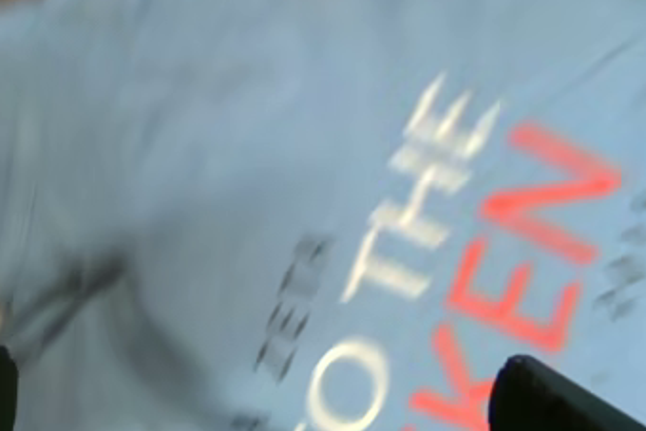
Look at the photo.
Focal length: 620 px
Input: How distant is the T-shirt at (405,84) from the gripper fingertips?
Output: 0.188 metres
